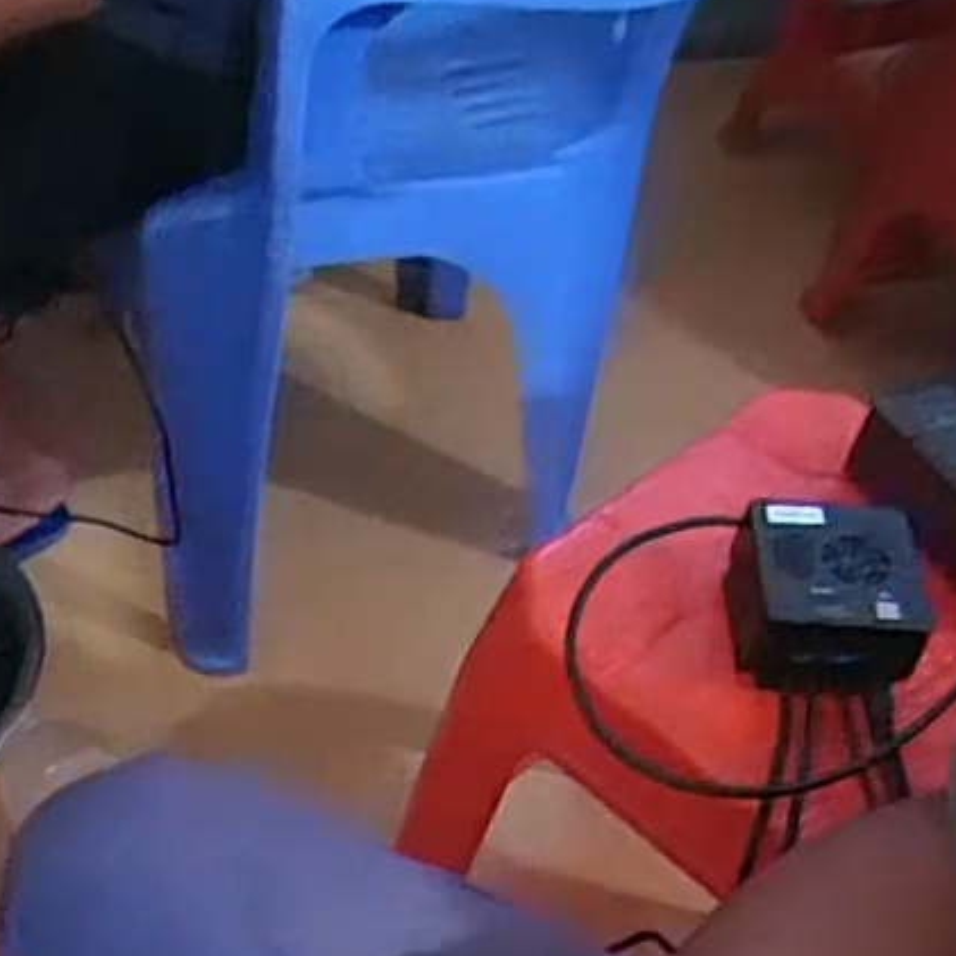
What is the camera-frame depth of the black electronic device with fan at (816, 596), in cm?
58.8
